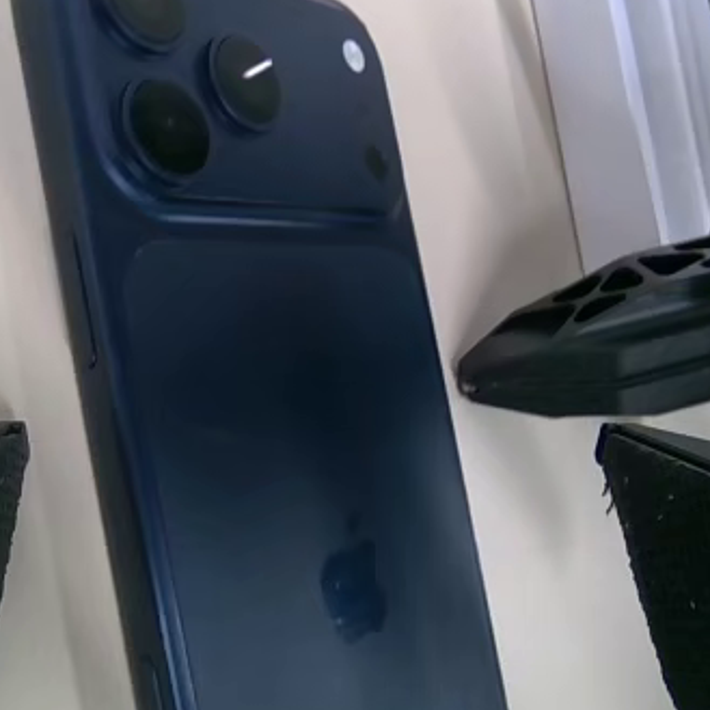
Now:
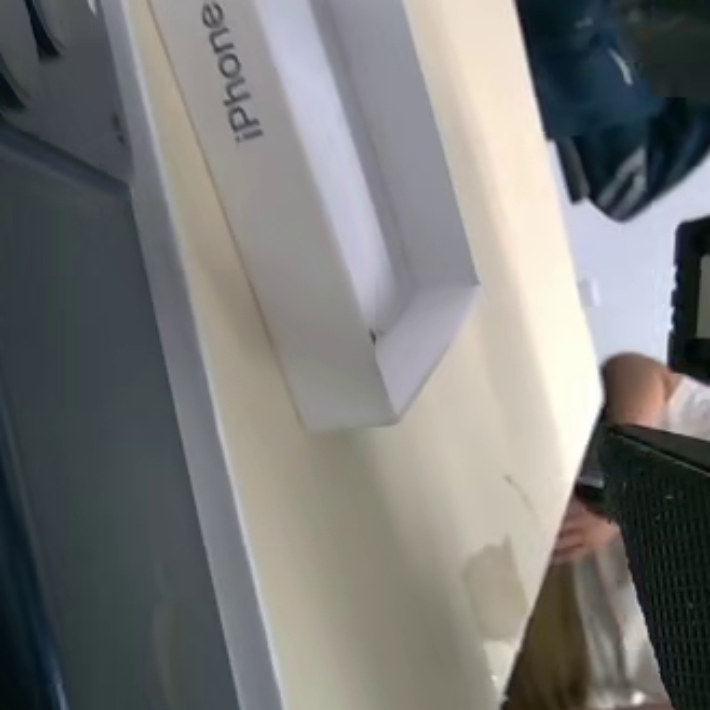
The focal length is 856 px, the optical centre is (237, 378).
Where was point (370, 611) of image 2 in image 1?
out of view
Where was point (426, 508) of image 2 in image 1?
out of view
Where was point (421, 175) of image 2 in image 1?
out of view
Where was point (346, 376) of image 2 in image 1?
out of view
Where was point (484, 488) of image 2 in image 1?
out of view
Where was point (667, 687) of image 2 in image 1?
on the gripper
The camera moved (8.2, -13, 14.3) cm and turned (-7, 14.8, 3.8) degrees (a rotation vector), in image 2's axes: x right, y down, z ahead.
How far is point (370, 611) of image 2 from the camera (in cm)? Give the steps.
Match in image 1: out of view, so can't triangulate
Depth ~ 25.0 cm
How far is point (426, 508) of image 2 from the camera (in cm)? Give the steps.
Match in image 1: out of view, so can't triangulate
Depth ~ 29.4 cm
